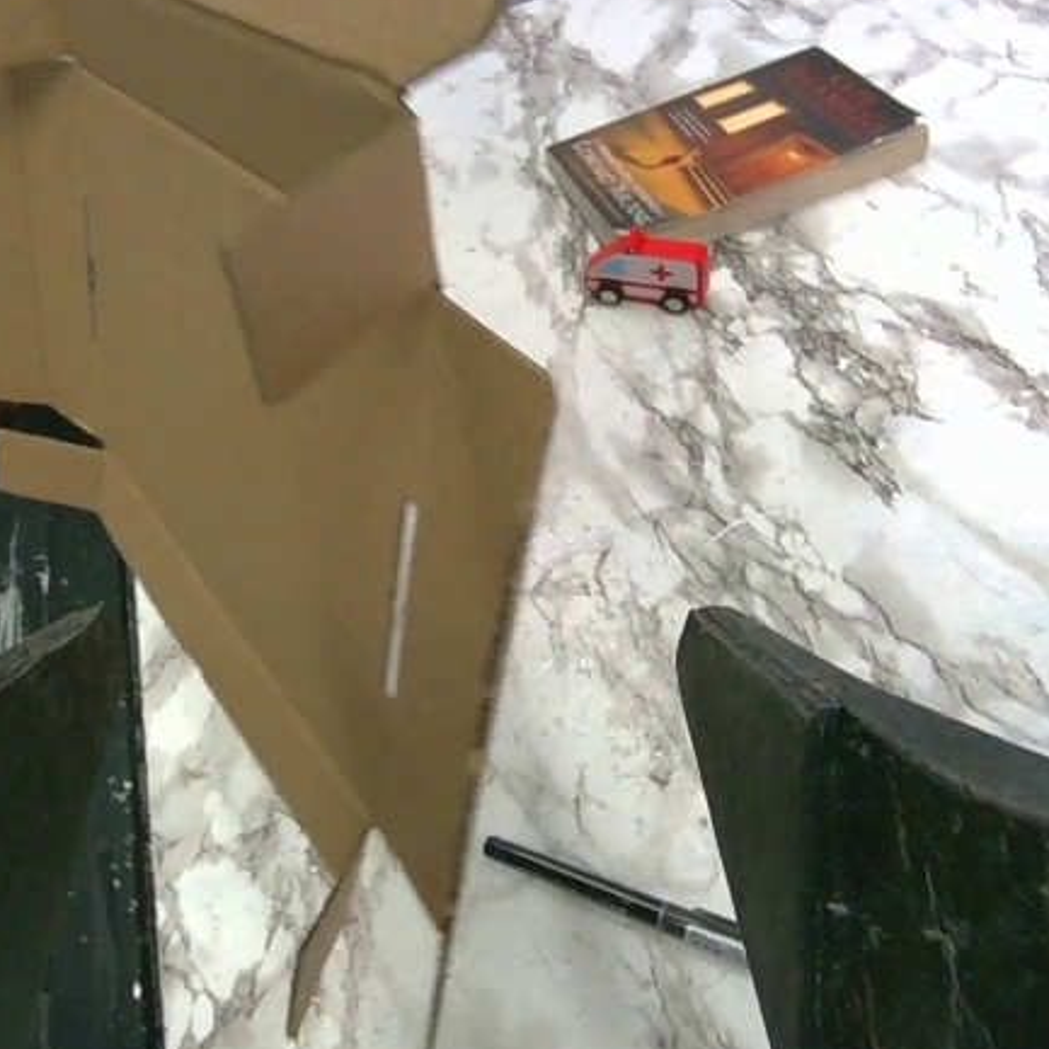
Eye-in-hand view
the depth move for the small red toy car to reach the cardboard @ (180, 178), relative to the camera, is closer
versus the dark book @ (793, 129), the cardboard @ (180, 178) in camera depth: closer
The cardboard @ (180, 178) sits, compared with the small red toy car, to the left in the photo.
Moving the cardboard @ (180, 178) over to the dark book requires a horizontal shift in the frame to the right.
